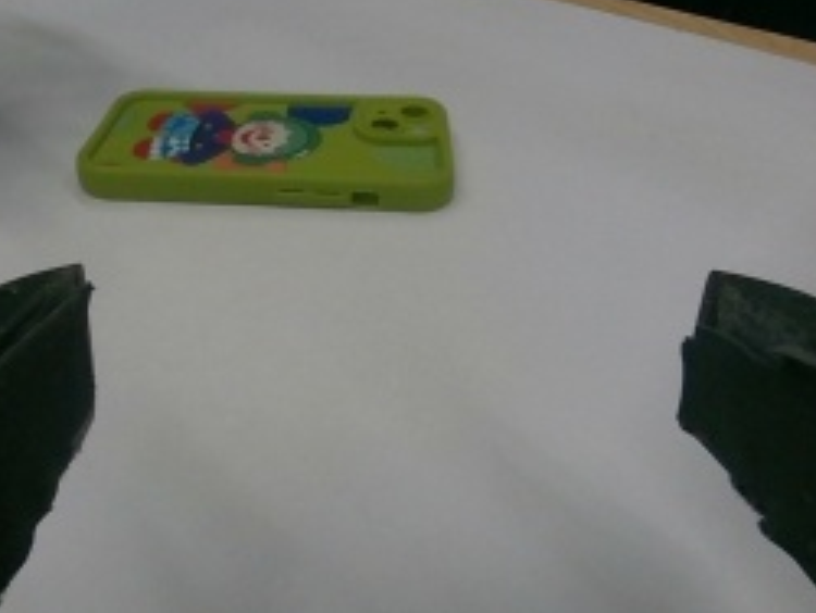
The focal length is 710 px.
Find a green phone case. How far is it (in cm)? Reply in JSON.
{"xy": [184, 145], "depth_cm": 29.5}
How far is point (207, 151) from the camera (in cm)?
28.9
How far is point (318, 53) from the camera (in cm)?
39.8
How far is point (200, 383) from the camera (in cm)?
20.6
